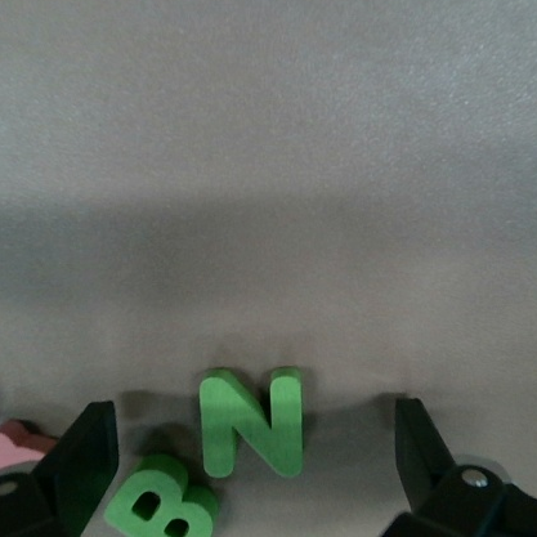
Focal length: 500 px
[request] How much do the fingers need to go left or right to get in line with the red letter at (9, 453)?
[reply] Left: 7.4 centimeters
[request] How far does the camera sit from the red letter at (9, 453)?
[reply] Around 15.0 centimeters
